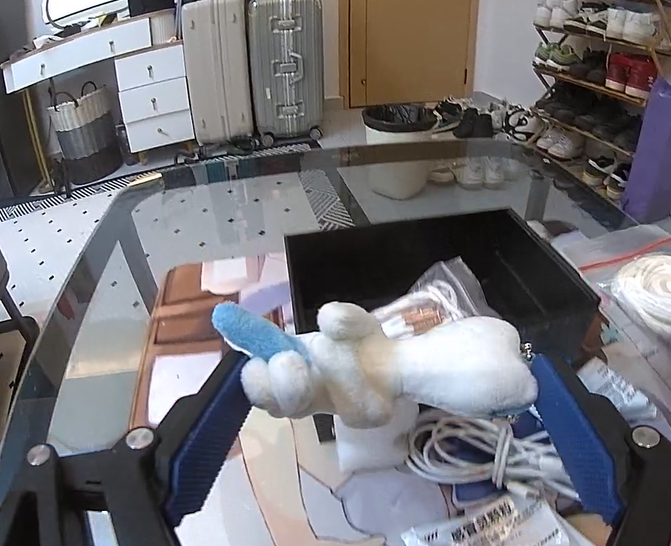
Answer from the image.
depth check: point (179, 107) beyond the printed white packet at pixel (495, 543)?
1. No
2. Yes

2

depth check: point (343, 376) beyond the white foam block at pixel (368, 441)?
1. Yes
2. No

2

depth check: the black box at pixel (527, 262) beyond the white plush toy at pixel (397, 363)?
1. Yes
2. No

1

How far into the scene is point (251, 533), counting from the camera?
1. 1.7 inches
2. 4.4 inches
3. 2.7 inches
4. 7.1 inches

4

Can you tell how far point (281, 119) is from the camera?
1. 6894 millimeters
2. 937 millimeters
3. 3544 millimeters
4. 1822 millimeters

4

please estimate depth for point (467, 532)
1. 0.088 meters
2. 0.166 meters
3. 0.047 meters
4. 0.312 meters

2

